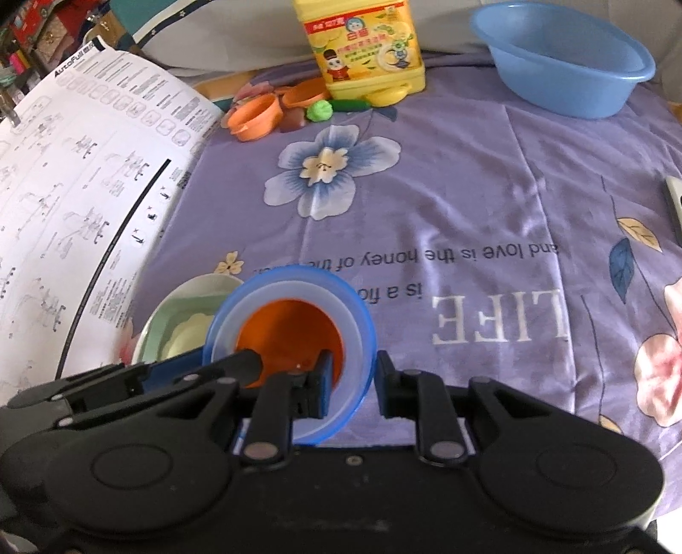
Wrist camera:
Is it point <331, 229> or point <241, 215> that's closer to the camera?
point <331, 229>
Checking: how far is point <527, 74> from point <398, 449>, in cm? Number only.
41.1
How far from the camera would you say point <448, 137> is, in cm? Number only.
33.1
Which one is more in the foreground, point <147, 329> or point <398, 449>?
point <398, 449>
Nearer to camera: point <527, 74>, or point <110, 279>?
point <527, 74>
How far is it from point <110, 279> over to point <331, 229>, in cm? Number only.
35.9
